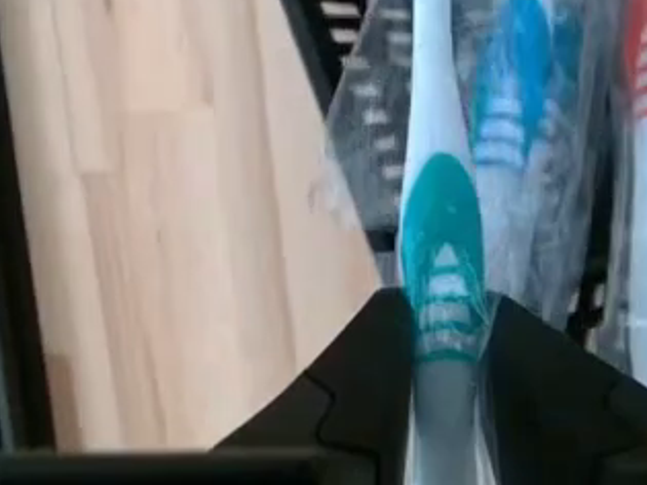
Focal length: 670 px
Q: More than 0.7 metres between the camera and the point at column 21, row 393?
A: No.
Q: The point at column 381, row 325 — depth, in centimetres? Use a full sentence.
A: Seen from the camera, the point at column 381, row 325 lies at a depth of 9.1 centimetres.
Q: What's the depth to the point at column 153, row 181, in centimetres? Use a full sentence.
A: The depth of the point at column 153, row 181 is 25.0 centimetres.
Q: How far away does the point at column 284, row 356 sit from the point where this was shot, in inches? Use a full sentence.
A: The range from the camera to the point at column 284, row 356 is 9.1 inches.
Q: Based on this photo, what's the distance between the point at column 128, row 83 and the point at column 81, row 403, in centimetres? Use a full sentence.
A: The distance from the point at column 128, row 83 to the point at column 81, row 403 is 13.4 centimetres.
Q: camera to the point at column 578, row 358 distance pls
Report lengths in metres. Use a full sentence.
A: The z-distance from the camera to the point at column 578, row 358 is 0.077 metres.
